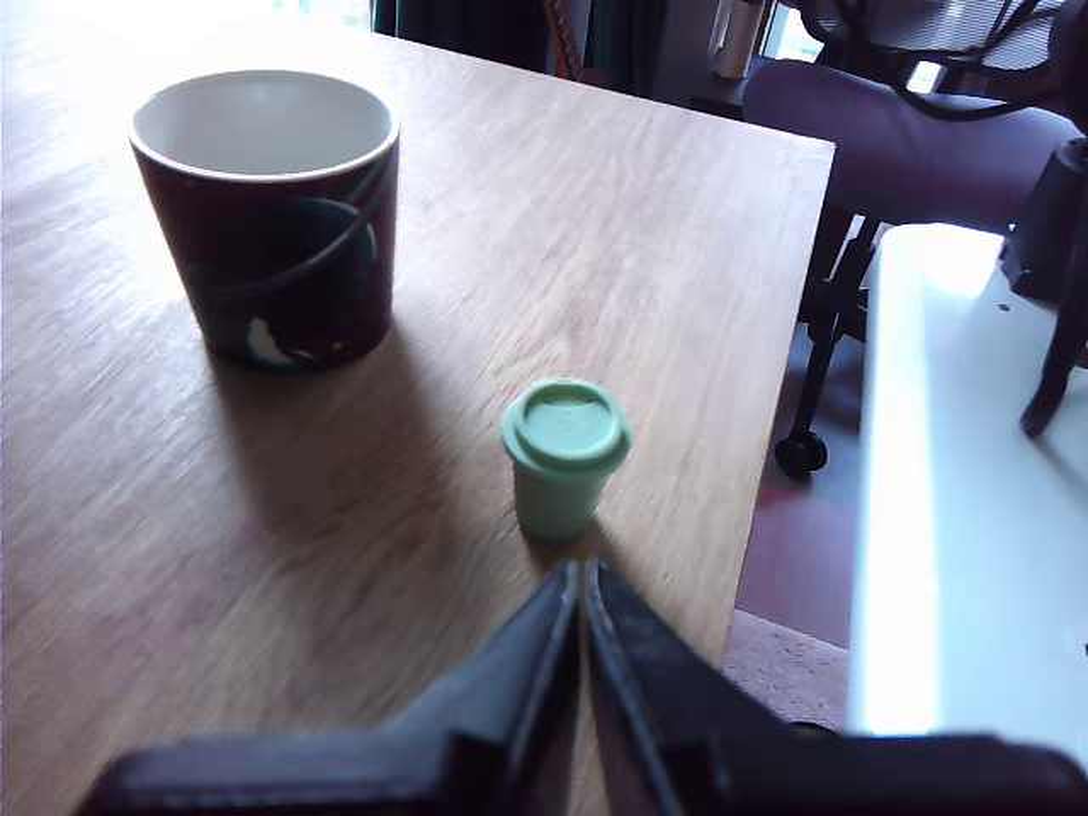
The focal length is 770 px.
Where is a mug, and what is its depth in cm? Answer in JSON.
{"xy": [269, 213], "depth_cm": 22.7}
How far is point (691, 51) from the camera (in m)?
1.761
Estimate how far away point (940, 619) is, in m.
0.227
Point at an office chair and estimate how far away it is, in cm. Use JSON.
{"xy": [927, 119], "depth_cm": 121.4}
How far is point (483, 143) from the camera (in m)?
0.430
